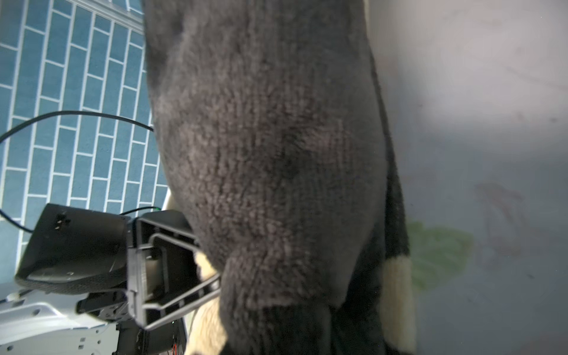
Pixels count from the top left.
does the plush at [340, 293] fall within 6 centimetres of gripper tips
Answer:
Yes
